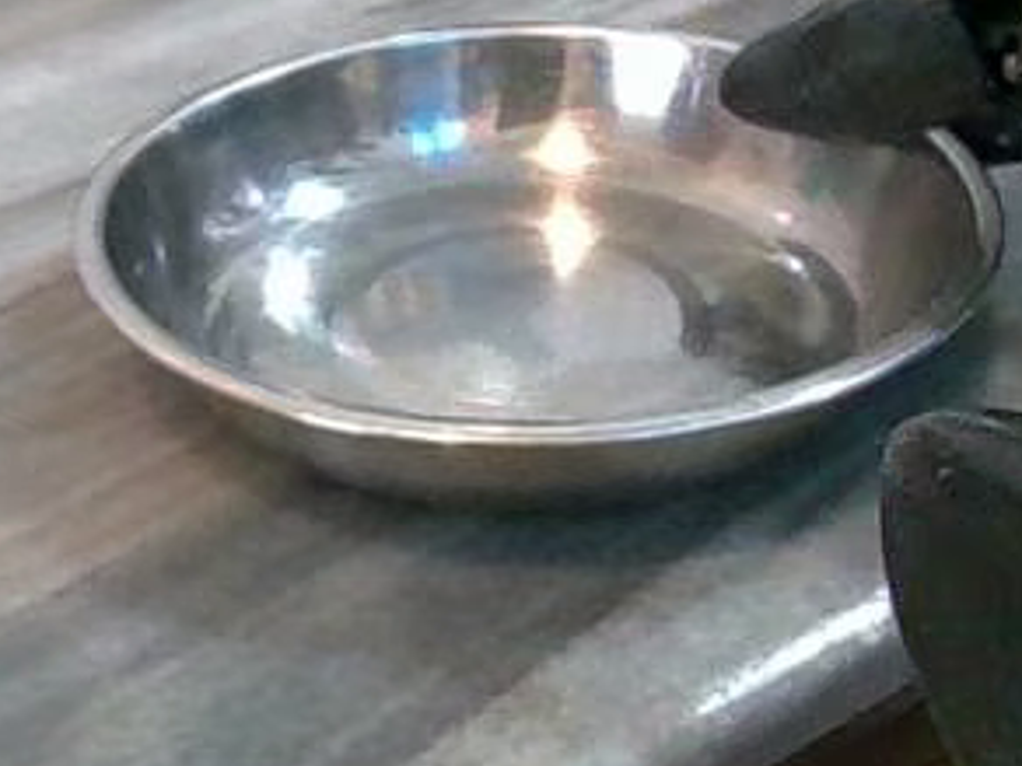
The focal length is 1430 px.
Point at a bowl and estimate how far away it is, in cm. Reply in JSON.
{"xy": [544, 253], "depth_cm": 27.7}
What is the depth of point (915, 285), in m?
0.23
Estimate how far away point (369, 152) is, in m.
0.29
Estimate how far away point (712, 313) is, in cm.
25.7
